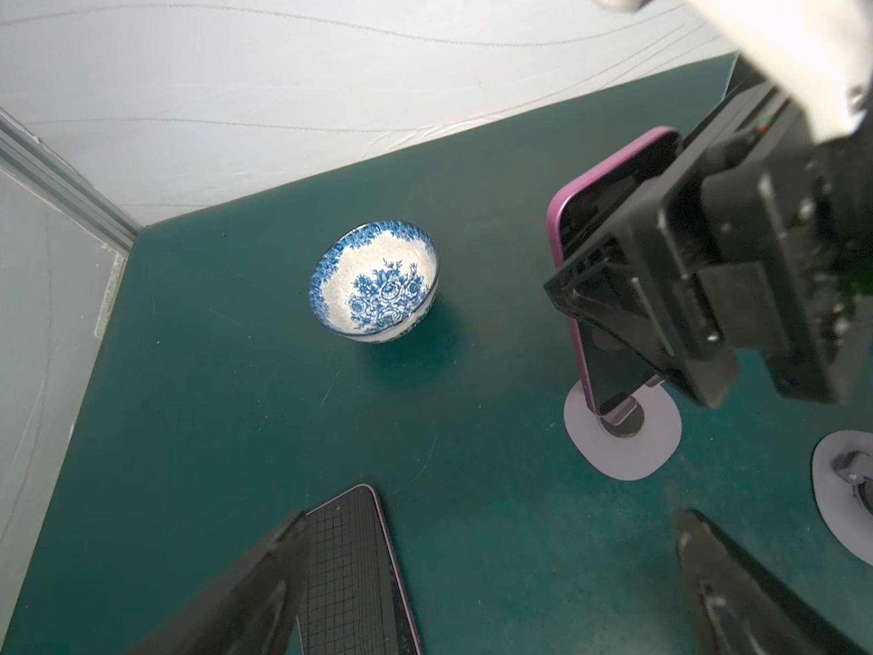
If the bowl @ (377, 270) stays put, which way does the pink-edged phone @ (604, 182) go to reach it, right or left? left
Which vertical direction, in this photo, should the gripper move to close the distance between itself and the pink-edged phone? up
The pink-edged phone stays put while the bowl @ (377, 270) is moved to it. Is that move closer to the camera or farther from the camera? closer
